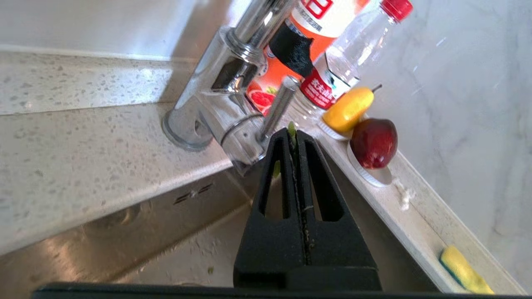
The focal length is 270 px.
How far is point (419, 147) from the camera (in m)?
0.493
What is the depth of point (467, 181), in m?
0.462
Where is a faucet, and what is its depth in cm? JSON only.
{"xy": [233, 82], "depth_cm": 21.8}
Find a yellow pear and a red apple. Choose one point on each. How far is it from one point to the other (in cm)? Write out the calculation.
Yellow pear: at (348, 109), depth ≈ 47.8 cm
Red apple: at (373, 143), depth ≈ 45.1 cm
Offset across the image ≈ 7.0 cm
Depth offset = 47.8 - 45.1 = 2.7 cm
Distance = sqrt(offset across the image^2 + depth offset^2) = sqrt(7.0^2 + 2.7^2) = 7.5 cm
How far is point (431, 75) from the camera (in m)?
0.455
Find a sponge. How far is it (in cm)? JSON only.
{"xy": [463, 270], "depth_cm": 42.6}
